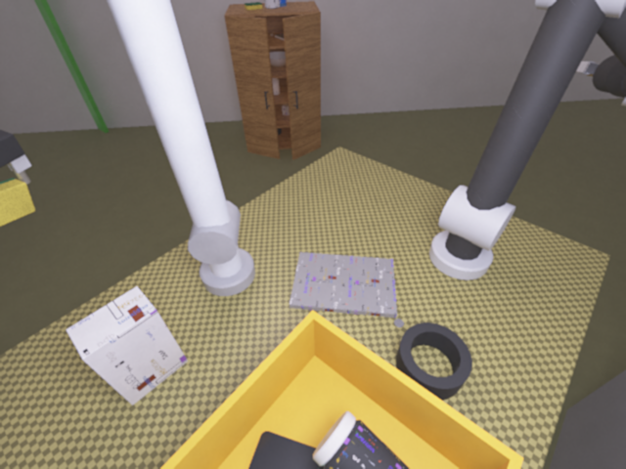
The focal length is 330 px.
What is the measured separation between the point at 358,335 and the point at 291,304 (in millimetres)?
139

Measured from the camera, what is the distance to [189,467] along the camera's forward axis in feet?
1.27

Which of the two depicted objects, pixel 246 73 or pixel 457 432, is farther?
pixel 246 73

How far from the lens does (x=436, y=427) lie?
0.43 m

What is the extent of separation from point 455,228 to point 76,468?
2.358 feet

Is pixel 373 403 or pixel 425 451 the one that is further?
pixel 373 403

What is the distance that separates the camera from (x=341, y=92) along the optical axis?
8.509ft

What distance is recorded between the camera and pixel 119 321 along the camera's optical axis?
0.45 m

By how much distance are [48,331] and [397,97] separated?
8.851 ft

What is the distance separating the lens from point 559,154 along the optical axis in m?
2.20

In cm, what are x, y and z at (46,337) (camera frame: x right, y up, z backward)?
(-49.4, -19.1, -60.8)

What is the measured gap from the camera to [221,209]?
559 mm

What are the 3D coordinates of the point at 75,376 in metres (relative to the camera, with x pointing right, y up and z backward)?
(-0.401, -0.240, -0.554)

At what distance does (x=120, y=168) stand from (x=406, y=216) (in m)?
2.06

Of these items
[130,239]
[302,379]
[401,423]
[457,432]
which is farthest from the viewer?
[130,239]

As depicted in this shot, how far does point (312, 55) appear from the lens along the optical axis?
187.3 cm

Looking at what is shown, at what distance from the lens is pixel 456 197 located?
627 millimetres
